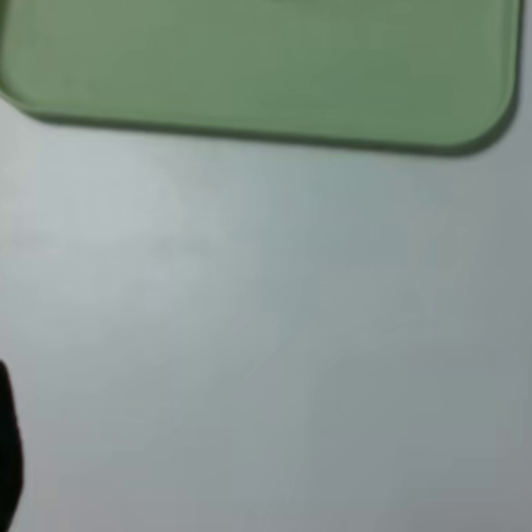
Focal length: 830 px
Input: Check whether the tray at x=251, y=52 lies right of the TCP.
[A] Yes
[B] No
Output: B
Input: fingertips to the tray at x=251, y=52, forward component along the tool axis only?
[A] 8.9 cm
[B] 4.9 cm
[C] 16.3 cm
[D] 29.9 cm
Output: D
